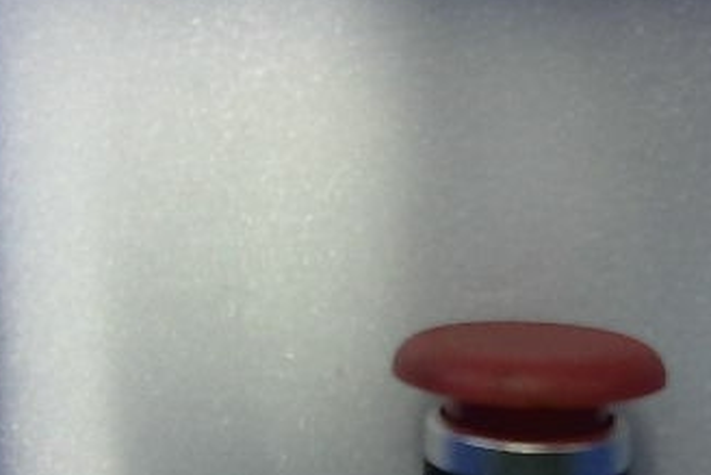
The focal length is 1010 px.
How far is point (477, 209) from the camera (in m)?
0.164
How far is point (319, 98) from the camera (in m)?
0.164
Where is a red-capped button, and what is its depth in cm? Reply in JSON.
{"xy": [516, 380], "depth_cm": 13.2}
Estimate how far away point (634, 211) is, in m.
0.163
